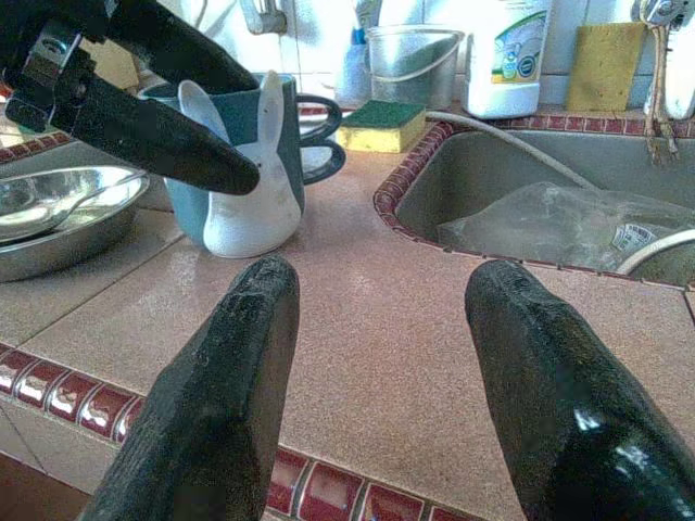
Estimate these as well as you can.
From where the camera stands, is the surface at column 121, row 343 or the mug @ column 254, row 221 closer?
The surface at column 121, row 343, by the look of it.
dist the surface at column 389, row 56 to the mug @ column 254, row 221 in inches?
Close to 13.9 inches.
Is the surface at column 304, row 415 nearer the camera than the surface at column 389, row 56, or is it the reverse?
Going with the surface at column 304, row 415.
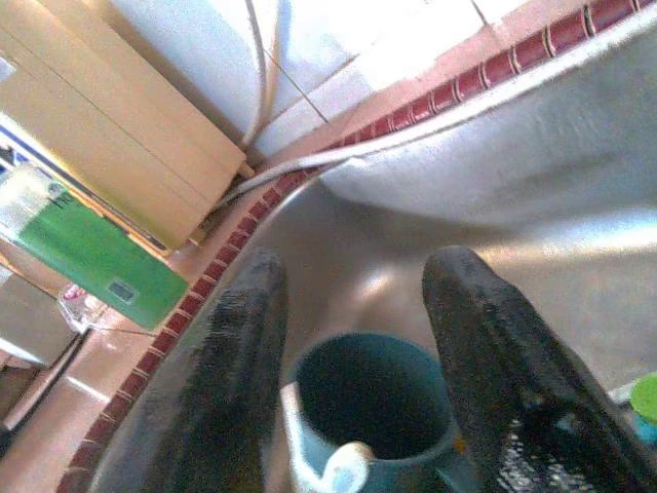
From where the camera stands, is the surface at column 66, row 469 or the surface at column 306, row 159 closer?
The surface at column 66, row 469, by the look of it.
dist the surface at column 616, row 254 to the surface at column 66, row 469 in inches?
Close to 15.5 inches.
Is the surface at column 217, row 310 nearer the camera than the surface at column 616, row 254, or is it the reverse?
Going with the surface at column 217, row 310.
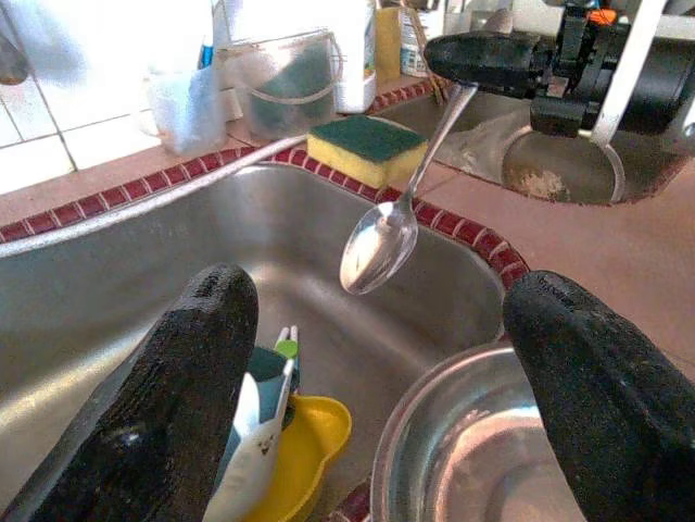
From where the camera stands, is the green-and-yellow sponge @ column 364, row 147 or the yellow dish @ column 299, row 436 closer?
The yellow dish, by the look of it.
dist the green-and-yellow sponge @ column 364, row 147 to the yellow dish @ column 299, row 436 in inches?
Close to 9.6 inches.
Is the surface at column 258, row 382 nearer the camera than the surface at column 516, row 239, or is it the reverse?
Going with the surface at column 258, row 382.
